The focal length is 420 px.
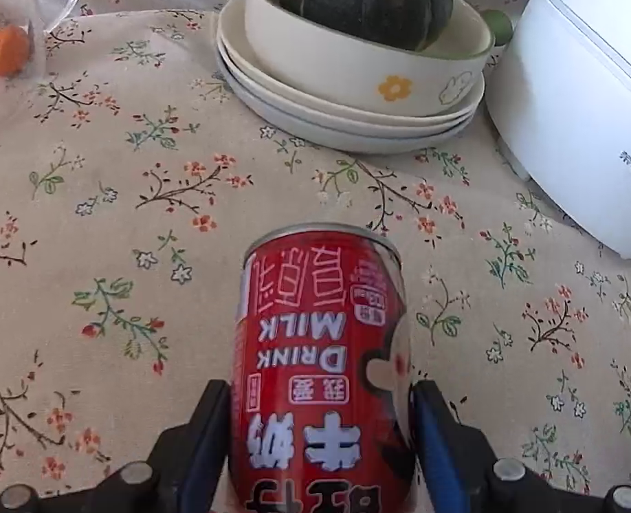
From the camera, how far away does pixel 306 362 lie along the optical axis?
9.6 cm

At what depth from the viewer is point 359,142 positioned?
0.721 ft

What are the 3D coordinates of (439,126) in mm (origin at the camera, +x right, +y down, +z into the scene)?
(67, -72, 218)

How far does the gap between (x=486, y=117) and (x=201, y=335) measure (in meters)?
0.27

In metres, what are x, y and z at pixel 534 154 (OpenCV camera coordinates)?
(0.144, -0.070, 0.249)

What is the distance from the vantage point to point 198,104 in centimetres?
23.9

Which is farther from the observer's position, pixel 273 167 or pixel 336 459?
pixel 273 167

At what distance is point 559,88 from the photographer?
215mm

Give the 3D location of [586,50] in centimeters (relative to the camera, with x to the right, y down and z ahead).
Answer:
(15.6, -12.3, 18.8)

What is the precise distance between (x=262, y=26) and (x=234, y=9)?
5.3cm

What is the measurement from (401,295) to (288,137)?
0.489 feet

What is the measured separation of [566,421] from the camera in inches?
7.10

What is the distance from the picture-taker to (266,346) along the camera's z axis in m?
0.10

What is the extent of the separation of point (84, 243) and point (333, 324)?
138mm

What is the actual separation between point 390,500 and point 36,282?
16.9 cm

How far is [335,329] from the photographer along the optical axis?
0.328 ft

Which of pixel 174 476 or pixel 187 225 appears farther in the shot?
pixel 187 225

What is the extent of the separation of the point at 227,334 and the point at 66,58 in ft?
0.80

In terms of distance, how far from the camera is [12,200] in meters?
0.18

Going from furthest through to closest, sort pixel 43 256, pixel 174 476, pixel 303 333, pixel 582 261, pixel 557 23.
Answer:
pixel 582 261 > pixel 557 23 > pixel 43 256 > pixel 303 333 > pixel 174 476

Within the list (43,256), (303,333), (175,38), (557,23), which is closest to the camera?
(303,333)

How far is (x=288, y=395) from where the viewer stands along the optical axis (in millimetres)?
94

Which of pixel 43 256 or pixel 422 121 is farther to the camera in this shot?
pixel 422 121
